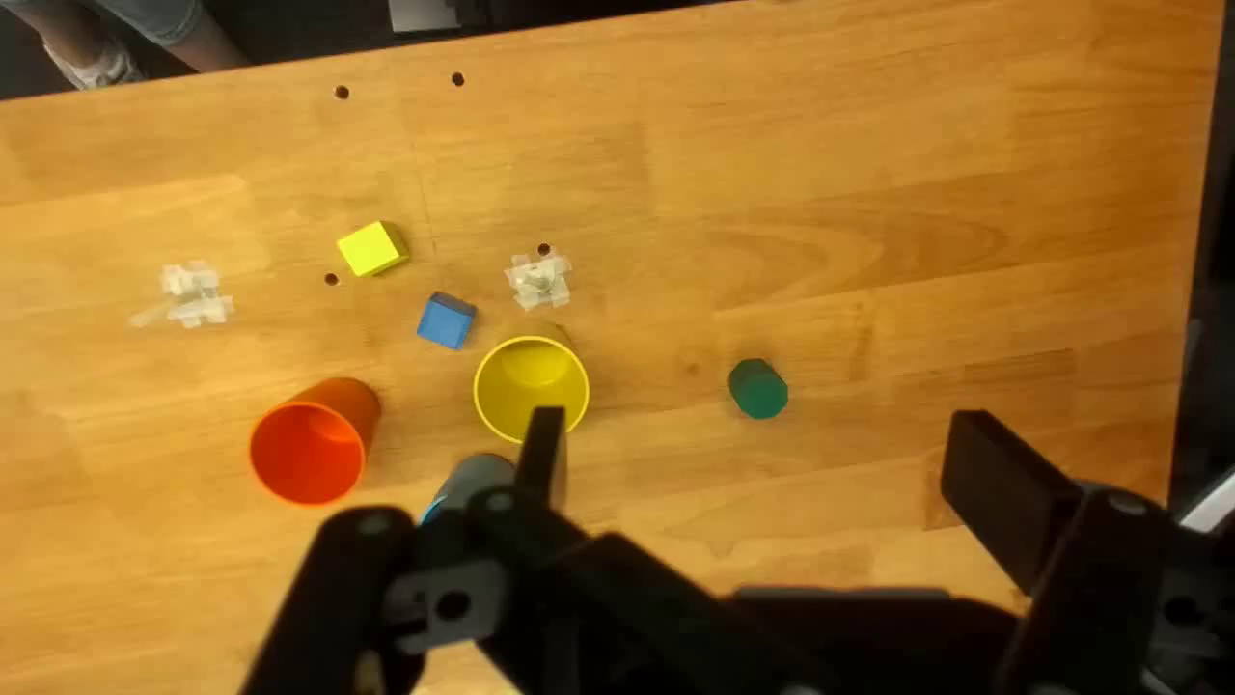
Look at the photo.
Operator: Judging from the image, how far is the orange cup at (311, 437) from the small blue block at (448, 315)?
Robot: Looks like 15.1 cm.
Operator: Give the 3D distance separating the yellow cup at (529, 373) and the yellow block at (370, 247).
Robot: Roughly 15.1 cm in a straight line.
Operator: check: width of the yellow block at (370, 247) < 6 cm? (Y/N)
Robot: Y.
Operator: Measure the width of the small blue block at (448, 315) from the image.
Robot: 3.4 cm, roughly.
